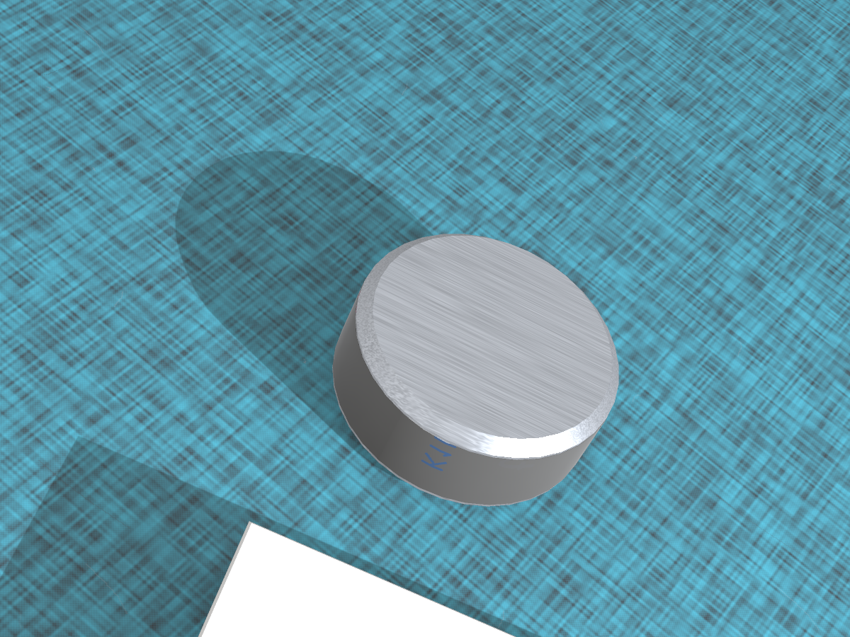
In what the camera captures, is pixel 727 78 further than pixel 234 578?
Yes

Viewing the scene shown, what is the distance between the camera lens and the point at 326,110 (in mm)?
630

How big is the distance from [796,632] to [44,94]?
299 millimetres

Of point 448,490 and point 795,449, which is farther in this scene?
point 795,449

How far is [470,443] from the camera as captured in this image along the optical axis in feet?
1.697

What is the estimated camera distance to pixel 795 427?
606mm

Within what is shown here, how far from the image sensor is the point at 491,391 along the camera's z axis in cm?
52.8

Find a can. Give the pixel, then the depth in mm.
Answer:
(474, 369), 531 mm

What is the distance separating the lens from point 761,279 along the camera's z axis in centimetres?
64.6

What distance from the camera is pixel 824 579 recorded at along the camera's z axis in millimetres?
569

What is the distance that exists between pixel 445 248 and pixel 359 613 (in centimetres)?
13.2

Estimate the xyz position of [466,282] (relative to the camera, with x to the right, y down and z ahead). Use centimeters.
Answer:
(1.3, -1.1, 55.2)

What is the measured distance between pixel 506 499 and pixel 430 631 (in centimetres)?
7.2

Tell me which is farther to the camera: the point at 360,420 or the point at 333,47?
the point at 333,47

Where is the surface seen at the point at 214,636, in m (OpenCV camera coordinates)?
(-0.054, 0.082, 0.458)

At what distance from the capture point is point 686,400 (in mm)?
598

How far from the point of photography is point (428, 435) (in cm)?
51.9

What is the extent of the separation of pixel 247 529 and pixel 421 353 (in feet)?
0.267
